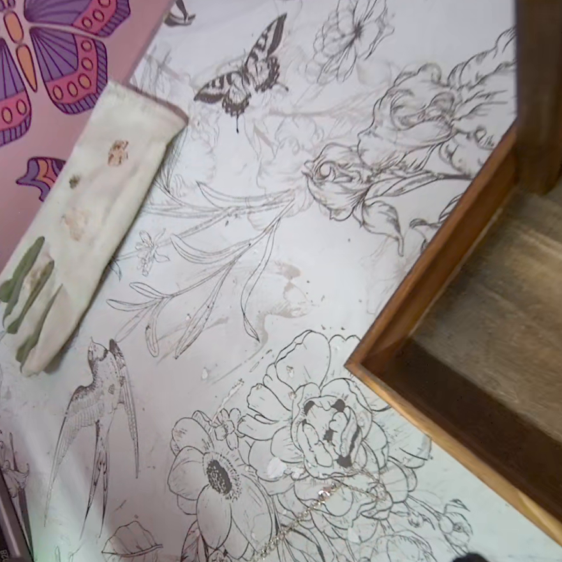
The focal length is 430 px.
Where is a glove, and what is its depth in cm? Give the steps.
Position in the image: (76, 231)
Edge pixels: (16, 341), (151, 98)
Size in pixels = √((151 − 16)² + (341 − 98)²) = 278 px
Physical size ≈ 24.3 cm
Distance = focal length × physical size ÷ size in pixels = 430 × 24.3 ÷ 278 = 37.6 cm
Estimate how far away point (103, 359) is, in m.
0.36
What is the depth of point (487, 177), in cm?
19.2
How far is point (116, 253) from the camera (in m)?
0.38
